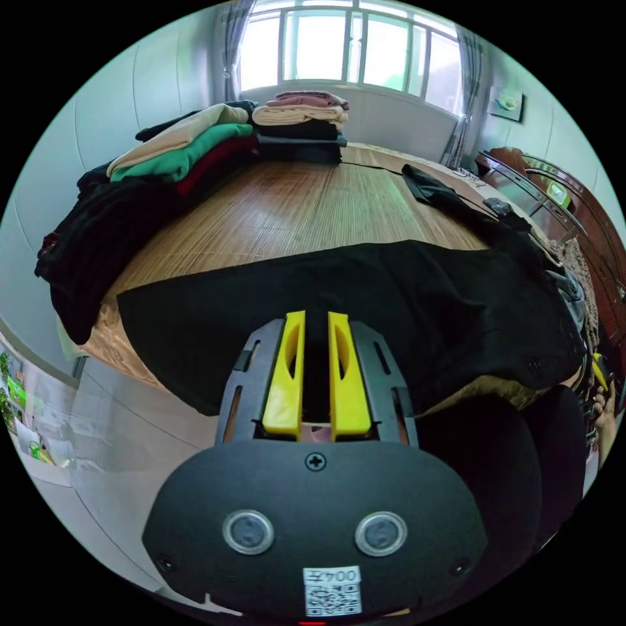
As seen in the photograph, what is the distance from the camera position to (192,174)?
331 millimetres

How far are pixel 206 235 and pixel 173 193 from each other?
0.210 m

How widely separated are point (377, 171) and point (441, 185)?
0.963ft

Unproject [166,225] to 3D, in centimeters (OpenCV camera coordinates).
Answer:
(-39.7, -24.6, 34.9)

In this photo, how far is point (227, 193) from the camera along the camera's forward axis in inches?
17.03

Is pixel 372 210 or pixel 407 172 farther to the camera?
pixel 407 172

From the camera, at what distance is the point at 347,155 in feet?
2.622

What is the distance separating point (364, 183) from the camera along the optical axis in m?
0.523

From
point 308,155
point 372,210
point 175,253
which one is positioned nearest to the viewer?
point 175,253

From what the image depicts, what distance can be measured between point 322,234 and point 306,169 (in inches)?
19.57

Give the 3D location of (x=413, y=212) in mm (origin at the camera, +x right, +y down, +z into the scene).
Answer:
(273, -300, 426)

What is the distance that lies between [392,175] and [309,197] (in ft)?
1.756

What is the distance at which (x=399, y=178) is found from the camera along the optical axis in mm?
627

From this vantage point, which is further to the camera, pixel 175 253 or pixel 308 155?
pixel 308 155

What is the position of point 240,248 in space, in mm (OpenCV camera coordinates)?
(-132, -123, 289)

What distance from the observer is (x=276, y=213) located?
1.177ft

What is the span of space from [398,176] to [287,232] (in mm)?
734

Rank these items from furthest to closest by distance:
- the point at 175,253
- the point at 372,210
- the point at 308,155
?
the point at 308,155
the point at 372,210
the point at 175,253

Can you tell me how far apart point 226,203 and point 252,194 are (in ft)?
0.249

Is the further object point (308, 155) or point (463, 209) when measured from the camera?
point (308, 155)

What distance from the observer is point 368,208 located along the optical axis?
407 mm

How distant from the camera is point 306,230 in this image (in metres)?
0.324

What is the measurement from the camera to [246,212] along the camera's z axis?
14.17 inches
